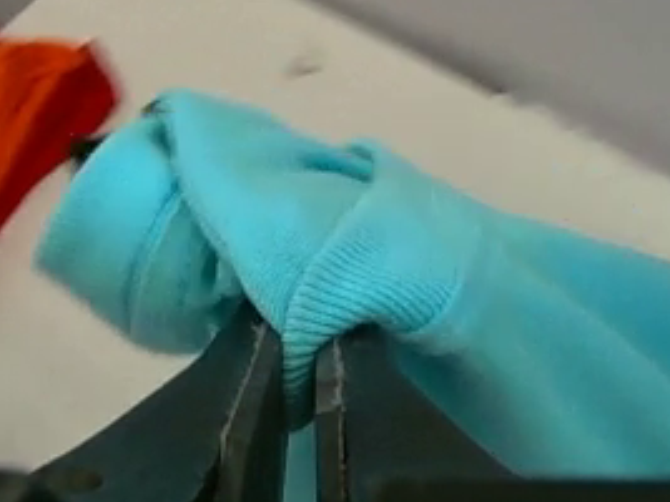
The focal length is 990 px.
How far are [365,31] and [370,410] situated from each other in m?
0.706

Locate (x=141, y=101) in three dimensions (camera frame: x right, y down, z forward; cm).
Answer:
(-15.7, -12.2, 79.6)

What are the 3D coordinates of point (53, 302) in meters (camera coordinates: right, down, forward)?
(-0.201, 0.036, 0.709)

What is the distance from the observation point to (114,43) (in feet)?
2.756

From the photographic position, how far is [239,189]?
168 millimetres

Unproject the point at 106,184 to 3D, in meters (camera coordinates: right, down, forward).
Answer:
(-0.041, -0.012, 0.175)

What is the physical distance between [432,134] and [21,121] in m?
0.316

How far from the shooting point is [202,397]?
0.098m

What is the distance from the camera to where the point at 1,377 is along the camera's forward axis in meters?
0.688

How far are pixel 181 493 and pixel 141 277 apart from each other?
0.346 feet

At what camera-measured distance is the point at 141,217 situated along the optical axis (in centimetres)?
17.3

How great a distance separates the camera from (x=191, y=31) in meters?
0.826

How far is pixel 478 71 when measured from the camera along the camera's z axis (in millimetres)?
703

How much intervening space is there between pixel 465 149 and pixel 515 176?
1.74 inches

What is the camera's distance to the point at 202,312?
170 millimetres

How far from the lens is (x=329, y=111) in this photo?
2.458ft
